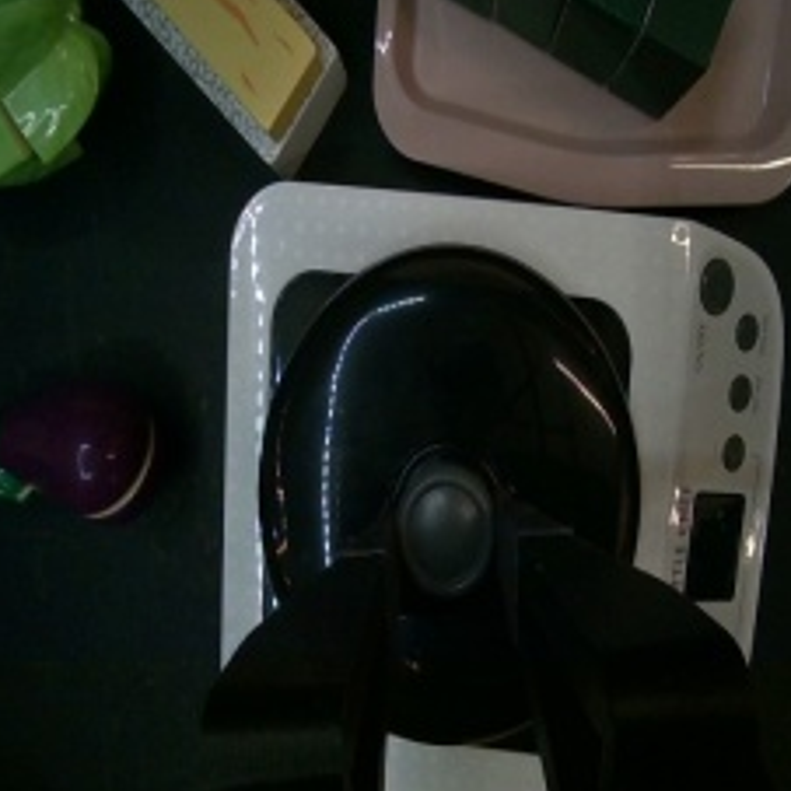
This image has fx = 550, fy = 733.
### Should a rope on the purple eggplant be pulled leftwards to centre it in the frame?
no

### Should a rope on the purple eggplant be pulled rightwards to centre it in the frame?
yes

